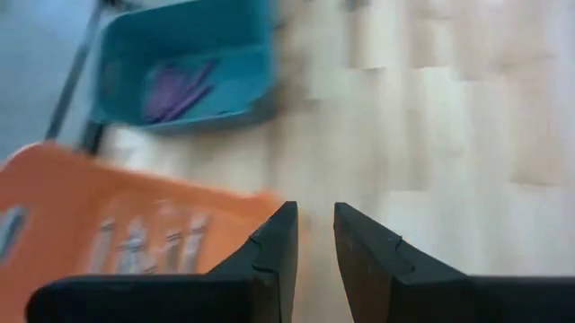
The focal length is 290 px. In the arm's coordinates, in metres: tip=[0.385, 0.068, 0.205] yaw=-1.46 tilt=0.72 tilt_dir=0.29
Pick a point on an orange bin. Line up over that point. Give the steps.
Orange bin: pixel (73, 192)
Spot straight below the gripper: (332, 252)
Offset right in the picture ≈ -0.265 m
Offset up in the picture ≈ 0.059 m
Picture right, in the arm's axes = (cos(yaw), sin(yaw)) = (cos(-1.46), sin(-1.46)) = (0.111, -0.994)
Picture up, in the arm's axes = (-sin(yaw), cos(yaw)) = (0.994, 0.111)
Move = offset right · picture right + offset up · picture up = -0.265 · (0.111, -0.994) + 0.059 · (0.994, 0.111) = (0.029, 0.270) m
Target = tip + move = (0.385, 0.068) + (0.029, 0.270) = (0.414, 0.338) m
Length of the move = √(0.029² + 0.270²) = 0.272 m
Lined up before the move (within 0.02 m)? 0.272 ≥ 0.02, so no
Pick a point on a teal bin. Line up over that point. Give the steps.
Teal bin: pixel (184, 35)
Spot straight below the gripper: (332, 252)
Offset right in the picture ≈ -0.172 m
Offset up in the picture ≈ 0.265 m
Picture right, in the arm's axes = (cos(yaw), sin(yaw)) = (cos(-1.46), sin(-1.46)) = (0.111, -0.994)
Picture up, in the arm's axes = (-sin(yaw), cos(yaw)) = (0.994, 0.111)
Move = offset right · picture right + offset up · picture up = -0.172 · (0.111, -0.994) + 0.265 · (0.994, 0.111) = (0.244, 0.200) m
Target = tip + move = (0.385, 0.068) + (0.244, 0.200) = (0.629, 0.268) m
Length of the move = √(0.244² + 0.200²) = 0.315 m
Lined up before the move (within 0.02 m)? 0.315 ≥ 0.02, so no
